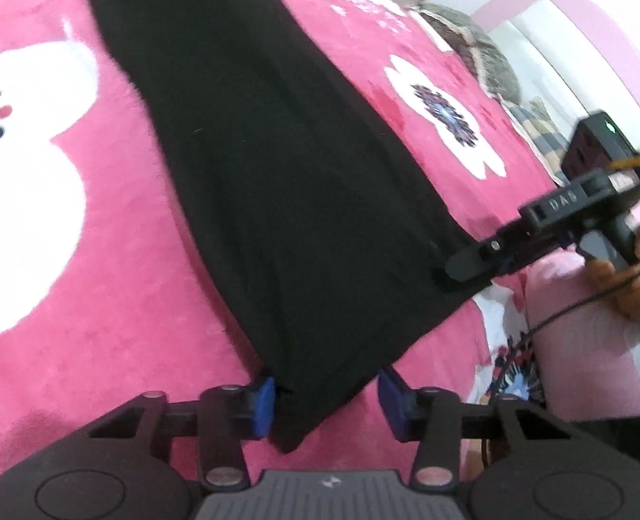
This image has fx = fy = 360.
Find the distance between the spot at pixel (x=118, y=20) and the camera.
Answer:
The depth is 7.9 inches.
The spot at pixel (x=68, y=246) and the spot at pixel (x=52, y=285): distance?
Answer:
Around 0.8 inches.
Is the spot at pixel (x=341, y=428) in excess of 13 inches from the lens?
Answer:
no
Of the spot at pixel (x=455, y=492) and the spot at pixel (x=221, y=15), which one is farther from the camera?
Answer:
Looks like the spot at pixel (x=221, y=15).
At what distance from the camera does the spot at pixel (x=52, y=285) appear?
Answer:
It's about 4.5 inches away.
